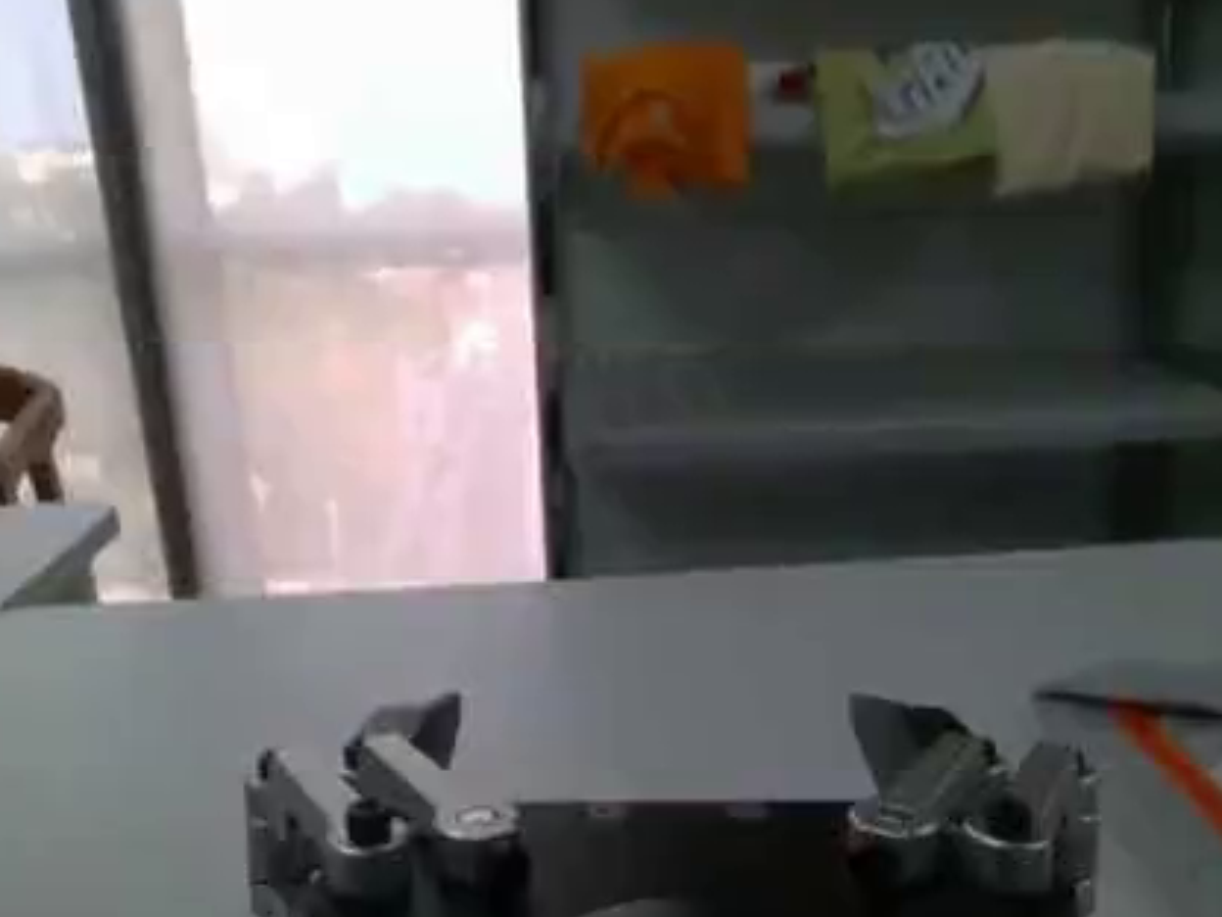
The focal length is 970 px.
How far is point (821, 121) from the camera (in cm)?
106.2
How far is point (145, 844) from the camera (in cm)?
38.3
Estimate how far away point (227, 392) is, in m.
1.73
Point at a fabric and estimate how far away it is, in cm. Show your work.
Position in the image: (665, 95)
Edge pixels: (583, 120), (750, 120)
Size in the image = 750 - 583 = 167 px
Real size ≈ 18.2 cm
Depth = focal length · real size / size in the image = 970 · 18.2 / 167 = 105.7 cm
